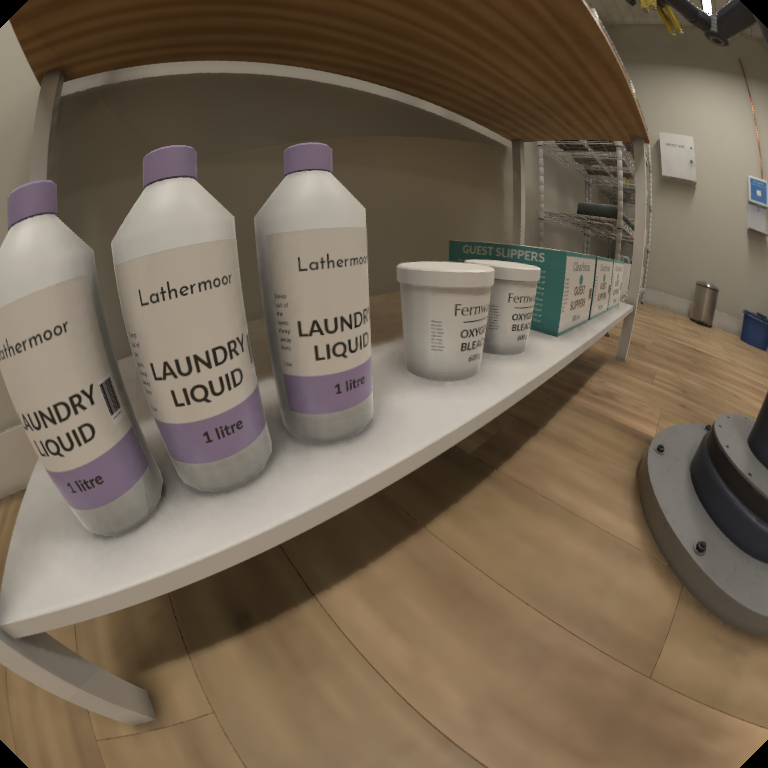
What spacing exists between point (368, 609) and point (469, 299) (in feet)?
1.19

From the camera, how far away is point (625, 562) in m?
0.30

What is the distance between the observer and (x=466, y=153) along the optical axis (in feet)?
3.01

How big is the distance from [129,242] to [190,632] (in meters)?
0.41

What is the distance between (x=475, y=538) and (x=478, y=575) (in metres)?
0.06

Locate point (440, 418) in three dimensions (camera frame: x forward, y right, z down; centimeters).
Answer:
(27.6, 5.0, 3.1)

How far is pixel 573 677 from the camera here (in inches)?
7.39

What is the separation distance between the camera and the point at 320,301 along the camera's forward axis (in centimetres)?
19.5

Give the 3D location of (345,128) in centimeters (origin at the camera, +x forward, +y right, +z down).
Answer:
(63.6, -10.1, -67.3)

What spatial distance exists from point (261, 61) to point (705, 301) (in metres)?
3.27

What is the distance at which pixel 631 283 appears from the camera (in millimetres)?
841

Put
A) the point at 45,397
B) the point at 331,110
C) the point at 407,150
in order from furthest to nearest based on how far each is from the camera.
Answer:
the point at 407,150
the point at 331,110
the point at 45,397

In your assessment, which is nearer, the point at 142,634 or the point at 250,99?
the point at 142,634

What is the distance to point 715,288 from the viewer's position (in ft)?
4.97

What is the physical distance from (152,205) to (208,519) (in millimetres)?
190

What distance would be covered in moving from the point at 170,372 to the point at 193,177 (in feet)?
0.39

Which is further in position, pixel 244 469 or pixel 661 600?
pixel 661 600

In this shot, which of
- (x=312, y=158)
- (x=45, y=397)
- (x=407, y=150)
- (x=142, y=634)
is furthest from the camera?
(x=407, y=150)

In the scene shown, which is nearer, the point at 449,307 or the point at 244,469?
the point at 244,469

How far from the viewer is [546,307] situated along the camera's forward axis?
0.49 m

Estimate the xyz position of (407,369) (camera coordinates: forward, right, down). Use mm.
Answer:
(373, 28, -17)

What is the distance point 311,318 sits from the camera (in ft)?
0.65

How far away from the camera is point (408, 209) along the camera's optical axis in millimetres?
859
